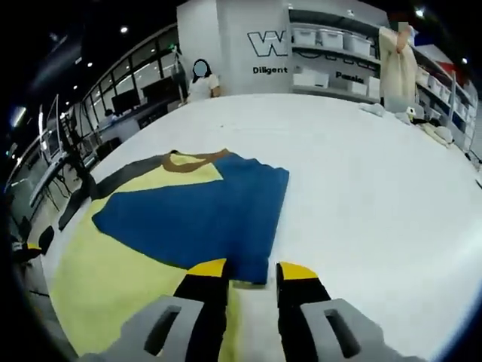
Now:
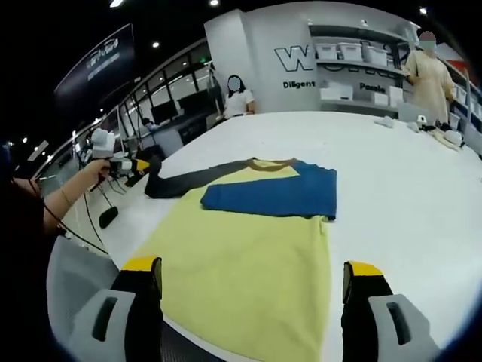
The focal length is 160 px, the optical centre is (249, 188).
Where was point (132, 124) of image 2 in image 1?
[97, 117]
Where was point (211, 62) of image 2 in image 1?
[177, 47]
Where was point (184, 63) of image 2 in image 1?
[152, 50]
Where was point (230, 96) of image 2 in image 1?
[194, 81]
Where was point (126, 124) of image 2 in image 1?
[90, 117]
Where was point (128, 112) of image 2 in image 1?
[93, 104]
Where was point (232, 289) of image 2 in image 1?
out of view
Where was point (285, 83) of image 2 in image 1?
[255, 68]
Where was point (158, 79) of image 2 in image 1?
[124, 68]
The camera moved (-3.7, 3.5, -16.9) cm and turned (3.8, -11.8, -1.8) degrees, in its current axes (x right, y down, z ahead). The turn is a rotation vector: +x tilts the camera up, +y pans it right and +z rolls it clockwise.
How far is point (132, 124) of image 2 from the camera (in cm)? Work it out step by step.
In image 1: (97, 117)
Lens distortion: too large to triangulate
Depth ≈ 445.0 cm
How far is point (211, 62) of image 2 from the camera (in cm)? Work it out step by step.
In image 1: (177, 47)
Lens distortion: too large to triangulate
Depth ≈ 198.3 cm
